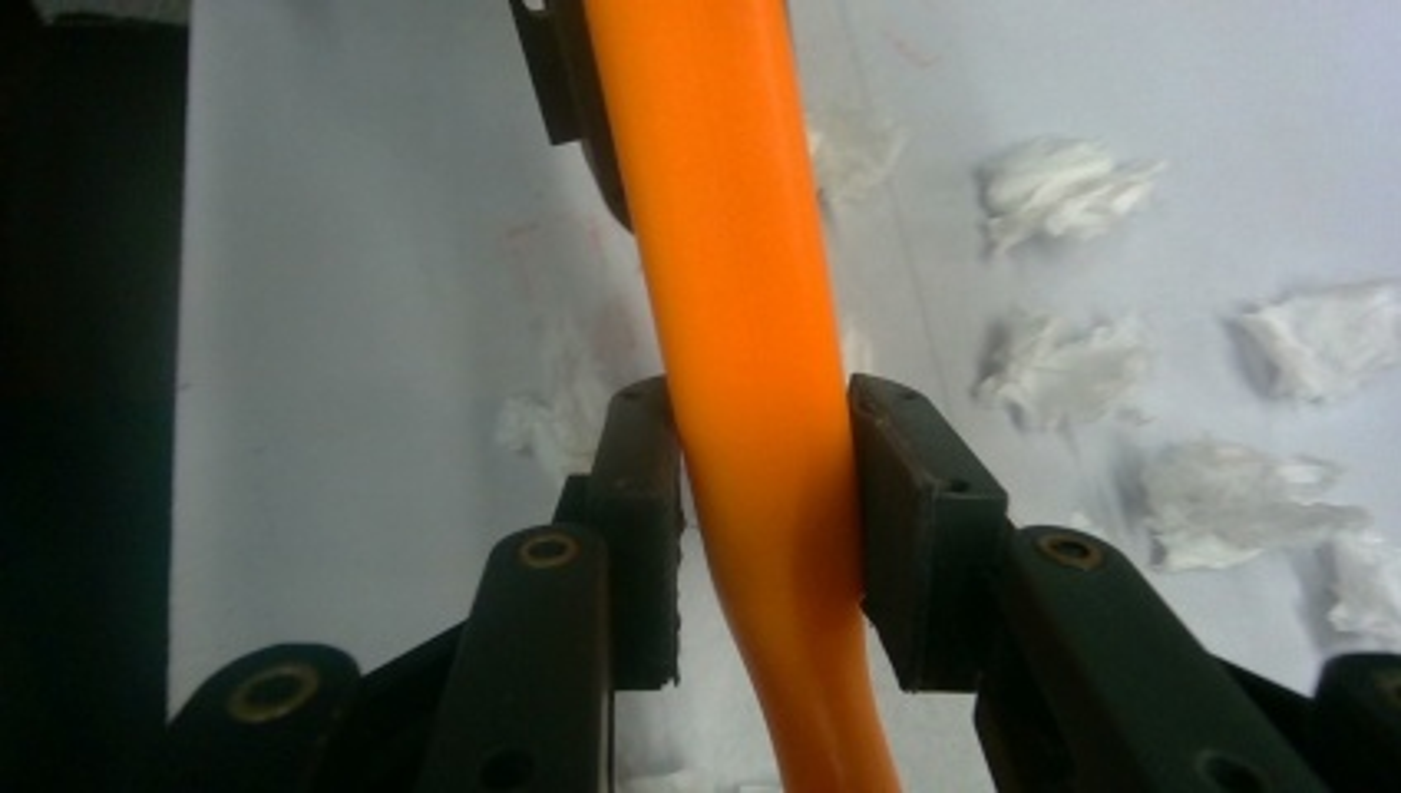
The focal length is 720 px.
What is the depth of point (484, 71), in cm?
21.4
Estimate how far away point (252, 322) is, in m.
0.184
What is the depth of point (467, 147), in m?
0.206
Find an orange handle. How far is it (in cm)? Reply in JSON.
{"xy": [692, 57], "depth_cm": 7.4}
